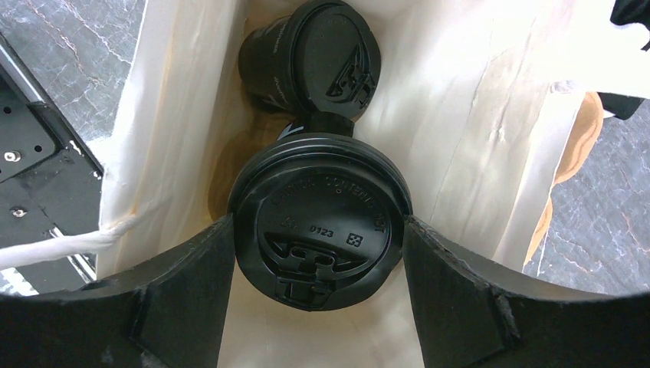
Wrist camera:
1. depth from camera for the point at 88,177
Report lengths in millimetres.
Roughly 323 millimetres from the viewpoint.
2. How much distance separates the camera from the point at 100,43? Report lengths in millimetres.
I'd estimate 310 millimetres.
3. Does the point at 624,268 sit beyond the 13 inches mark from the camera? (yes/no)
Yes
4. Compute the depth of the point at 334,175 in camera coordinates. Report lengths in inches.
Estimated at 5.3 inches.
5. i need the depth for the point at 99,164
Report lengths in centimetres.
It's roughly 32.6 centimetres from the lens.
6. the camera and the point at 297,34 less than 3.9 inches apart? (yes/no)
No
